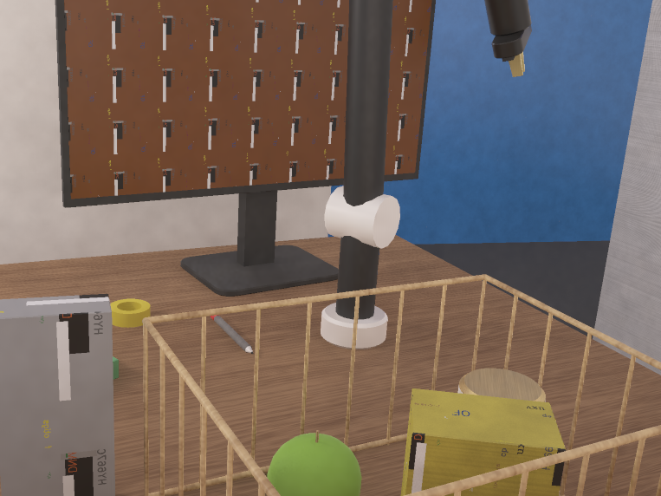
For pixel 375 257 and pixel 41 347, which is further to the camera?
pixel 375 257

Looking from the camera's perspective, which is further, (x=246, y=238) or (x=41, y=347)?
(x=246, y=238)

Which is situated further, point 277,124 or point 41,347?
point 277,124

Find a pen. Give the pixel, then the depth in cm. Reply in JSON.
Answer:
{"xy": [232, 334], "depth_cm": 99.5}

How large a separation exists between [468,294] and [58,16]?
27.63 inches

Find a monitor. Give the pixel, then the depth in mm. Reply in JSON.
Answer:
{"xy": [226, 106], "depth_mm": 1137}

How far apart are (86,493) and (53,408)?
0.269 feet

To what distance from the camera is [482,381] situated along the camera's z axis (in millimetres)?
684

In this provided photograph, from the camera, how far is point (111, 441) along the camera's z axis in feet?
2.042

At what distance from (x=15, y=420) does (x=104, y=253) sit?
1005 millimetres

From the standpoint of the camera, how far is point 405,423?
825 millimetres

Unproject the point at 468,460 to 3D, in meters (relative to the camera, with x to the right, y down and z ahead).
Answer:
(0.087, 0.135, 0.498)

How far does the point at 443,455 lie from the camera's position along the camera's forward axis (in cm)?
49.9

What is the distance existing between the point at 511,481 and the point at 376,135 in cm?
51.3

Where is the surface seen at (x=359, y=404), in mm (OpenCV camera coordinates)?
(32, 171, 858)

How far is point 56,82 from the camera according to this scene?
4.698ft

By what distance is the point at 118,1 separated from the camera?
1.012m

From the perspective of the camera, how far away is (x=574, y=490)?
72.8cm

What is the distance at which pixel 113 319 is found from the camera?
3.330 ft
